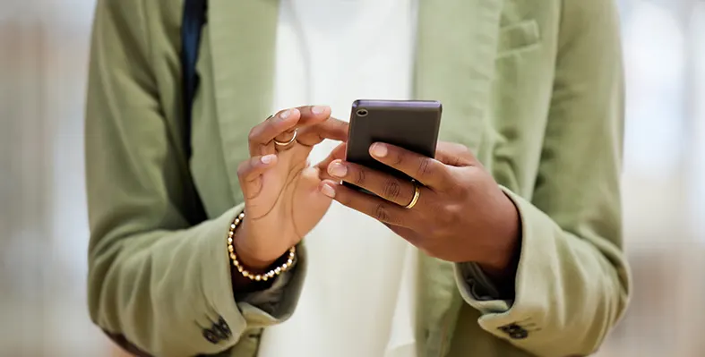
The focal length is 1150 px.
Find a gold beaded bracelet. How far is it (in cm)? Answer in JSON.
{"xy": [245, 271], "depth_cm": 104.0}
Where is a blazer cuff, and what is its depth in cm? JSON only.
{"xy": [527, 280], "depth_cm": 101.8}
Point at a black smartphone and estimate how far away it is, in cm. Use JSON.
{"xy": [392, 130], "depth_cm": 92.2}
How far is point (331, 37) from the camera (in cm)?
111.3
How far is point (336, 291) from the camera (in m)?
1.095
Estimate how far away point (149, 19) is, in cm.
114.4
